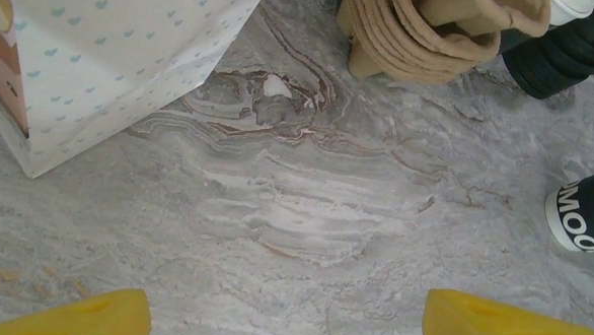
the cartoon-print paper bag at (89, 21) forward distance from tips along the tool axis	0.044 meters
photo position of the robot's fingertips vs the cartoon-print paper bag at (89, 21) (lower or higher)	Lower
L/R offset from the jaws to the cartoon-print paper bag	Left by 0.054 meters
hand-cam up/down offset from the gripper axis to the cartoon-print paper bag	Up by 0.060 meters
